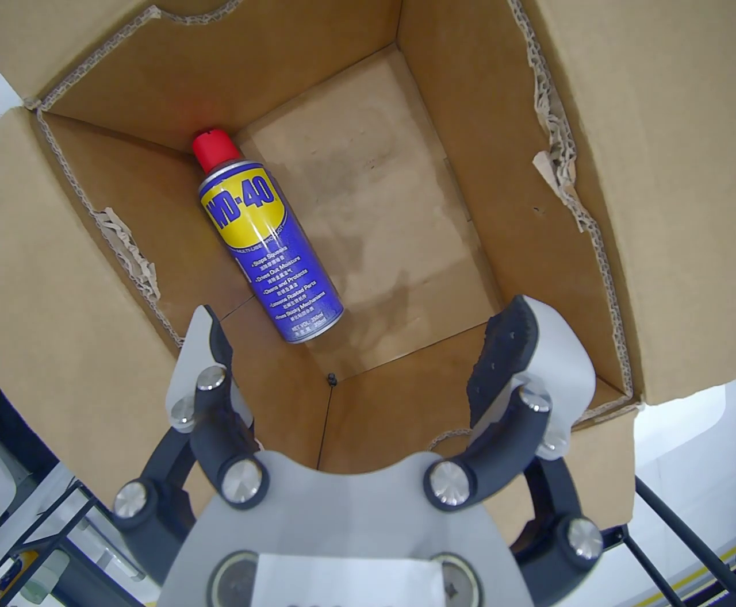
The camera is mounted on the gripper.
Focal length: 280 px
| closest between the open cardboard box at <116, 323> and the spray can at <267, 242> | The open cardboard box. |
